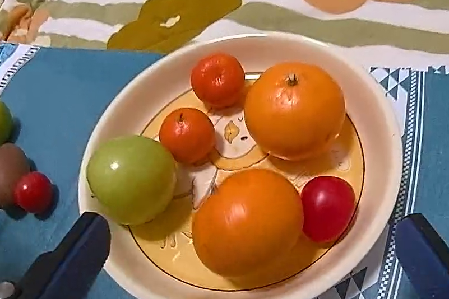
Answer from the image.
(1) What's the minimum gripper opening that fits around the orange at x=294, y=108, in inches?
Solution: 2.2 in
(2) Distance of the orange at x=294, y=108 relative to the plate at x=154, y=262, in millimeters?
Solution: 121 mm
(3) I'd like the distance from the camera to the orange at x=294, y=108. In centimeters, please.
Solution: 18.3 cm
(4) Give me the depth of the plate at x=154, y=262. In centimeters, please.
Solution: 18.7 cm
